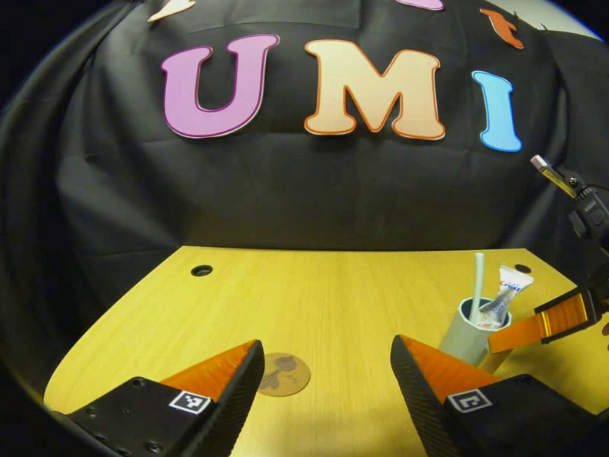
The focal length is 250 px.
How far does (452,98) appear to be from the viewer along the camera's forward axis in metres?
0.464

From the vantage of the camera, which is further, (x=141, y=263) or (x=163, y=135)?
(x=141, y=263)

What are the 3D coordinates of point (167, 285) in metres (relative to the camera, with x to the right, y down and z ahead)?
(-0.295, 0.131, 0.453)

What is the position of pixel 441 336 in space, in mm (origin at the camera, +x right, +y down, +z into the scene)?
(206, 188, 299)

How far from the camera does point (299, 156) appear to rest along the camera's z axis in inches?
21.21

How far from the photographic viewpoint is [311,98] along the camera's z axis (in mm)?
483

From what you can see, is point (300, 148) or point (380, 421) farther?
point (300, 148)

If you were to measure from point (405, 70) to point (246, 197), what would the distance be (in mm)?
534

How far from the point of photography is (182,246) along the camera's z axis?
64.1 cm

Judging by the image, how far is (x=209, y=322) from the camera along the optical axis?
0.353 metres

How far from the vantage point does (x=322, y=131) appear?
51.4 centimetres

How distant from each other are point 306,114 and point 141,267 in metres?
0.650

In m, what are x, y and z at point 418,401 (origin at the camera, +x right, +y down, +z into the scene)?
(0.048, 0.087, 0.074)

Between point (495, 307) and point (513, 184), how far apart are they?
0.563 meters

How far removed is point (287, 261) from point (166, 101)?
556mm

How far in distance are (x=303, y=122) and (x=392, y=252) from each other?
16.43 inches

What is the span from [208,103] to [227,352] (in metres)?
0.579

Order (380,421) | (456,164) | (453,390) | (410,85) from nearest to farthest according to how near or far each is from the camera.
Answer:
(453,390) < (380,421) < (410,85) < (456,164)

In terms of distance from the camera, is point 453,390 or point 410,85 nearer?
point 453,390

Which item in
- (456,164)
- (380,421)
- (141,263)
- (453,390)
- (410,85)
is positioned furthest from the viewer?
(141,263)

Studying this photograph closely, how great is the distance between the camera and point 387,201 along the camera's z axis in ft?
1.900

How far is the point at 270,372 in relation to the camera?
0.260 metres

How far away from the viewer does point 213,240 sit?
630 mm
